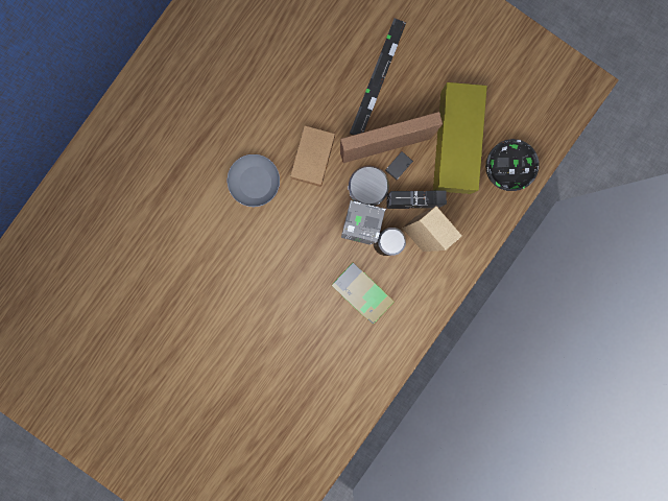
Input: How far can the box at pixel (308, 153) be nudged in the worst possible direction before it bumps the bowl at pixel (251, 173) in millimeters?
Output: 23
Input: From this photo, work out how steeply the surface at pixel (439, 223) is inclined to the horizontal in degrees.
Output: 0
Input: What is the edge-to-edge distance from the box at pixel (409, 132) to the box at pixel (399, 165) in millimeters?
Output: 10
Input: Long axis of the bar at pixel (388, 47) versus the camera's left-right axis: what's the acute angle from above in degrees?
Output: 69
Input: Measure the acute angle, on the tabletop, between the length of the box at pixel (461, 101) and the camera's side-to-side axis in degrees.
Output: 85
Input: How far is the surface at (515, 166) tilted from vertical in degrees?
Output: 89
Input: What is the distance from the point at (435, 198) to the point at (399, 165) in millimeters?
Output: 121
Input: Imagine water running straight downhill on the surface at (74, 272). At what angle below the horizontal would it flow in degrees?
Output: 0
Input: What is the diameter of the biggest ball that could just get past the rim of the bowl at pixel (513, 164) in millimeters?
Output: 100
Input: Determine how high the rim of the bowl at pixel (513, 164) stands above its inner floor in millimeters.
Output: 40
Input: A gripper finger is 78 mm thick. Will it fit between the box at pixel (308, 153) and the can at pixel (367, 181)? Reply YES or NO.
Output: NO
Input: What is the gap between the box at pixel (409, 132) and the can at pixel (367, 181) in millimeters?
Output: 23
